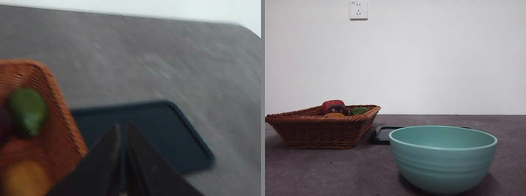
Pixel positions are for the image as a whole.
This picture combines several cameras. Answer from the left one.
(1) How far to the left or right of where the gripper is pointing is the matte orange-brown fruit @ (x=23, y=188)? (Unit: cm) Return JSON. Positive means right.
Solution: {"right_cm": -11.2}
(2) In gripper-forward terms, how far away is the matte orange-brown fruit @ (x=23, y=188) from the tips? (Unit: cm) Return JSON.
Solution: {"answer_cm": 18.9}
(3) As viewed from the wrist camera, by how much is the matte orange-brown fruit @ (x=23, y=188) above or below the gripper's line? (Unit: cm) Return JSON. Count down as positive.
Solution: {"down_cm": 19.9}
